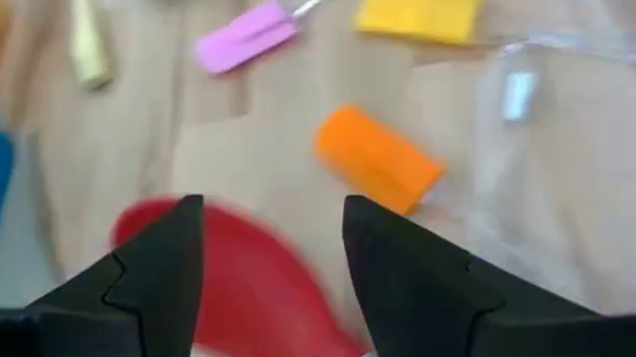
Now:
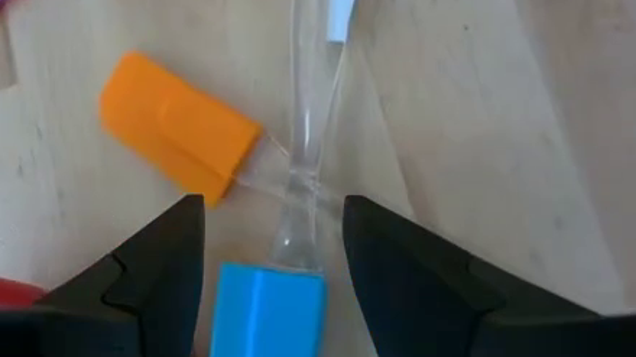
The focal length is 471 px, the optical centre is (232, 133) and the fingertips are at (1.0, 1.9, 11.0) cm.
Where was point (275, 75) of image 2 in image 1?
[458, 136]
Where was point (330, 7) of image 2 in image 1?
[507, 98]
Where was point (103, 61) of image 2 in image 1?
[322, 109]
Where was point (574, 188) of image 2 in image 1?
out of view
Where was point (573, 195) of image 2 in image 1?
out of view
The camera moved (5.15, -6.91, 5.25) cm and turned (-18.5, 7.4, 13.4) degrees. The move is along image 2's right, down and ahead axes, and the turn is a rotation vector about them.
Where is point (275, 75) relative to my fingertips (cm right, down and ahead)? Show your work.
In image 1: (458, 136)
Lens distortion: small
With the camera's turn undone = (458, 136) rotated by (18.5, -7.4, -13.4) degrees = (376, -64)
Shift in y = -64 - 75 = -139 px
Pixels from centre = -64 - 133 = -197 px
Depth = (focal length * move down - pixels from centre * move ahead) / shift = (471 * (-6.91) - (-197) * 5.25) / (-139) = (-3254.61 - (-1034.25)) / (-139) = -2220.36 / (-139) = 16.0 cm
Right of the camera = (x - centre x) * depth / focal length = (275 - 232) * 16.0 / 471 = 1.5 cm
Down from the camera = (y - centre y) * depth / focal length = (75 - 133) * 16.0 / 471 = -2.0 cm
From the fingertips = (right, down, depth) - fingertips = (1.5, -2.0, 16.0) - (1.0, 1.9, 11.0) = (0.5, -3.9, 5.0) cm
Would closing now pinch that exact spot? no
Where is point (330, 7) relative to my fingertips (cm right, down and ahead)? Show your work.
In image 1: (507, 98)
Lens distortion: small
With the camera's turn undone = (507, 98) rotated by (18.5, -7.4, -13.4) degrees = (420, -116)
Shift in y = -116 - 7 = -123 px
Pixels from centre = -116 - 133 = -249 px
Depth = (focal length * move down - pixels from centre * move ahead) / shift = (471 * (-6.91) - (-249) * 5.25) / (-123) = (-3254.61 - (-1307.25)) / (-123) = -1947.36 / (-123) = 15.8 cm
Right of the camera = (x - centre x) * depth / focal length = (330 - 232) * 15.8 / 471 = 3.3 cm
Down from the camera = (y - centre y) * depth / focal length = (7 - 133) * 15.8 / 471 = -4.2 cm
From the fingertips = (right, down, depth) - fingertips = (3.3, -4.2, 15.8) - (1.0, 1.9, 11.0) = (2.3, -6.1, 4.8) cm
Would closing now pinch that exact spot? no
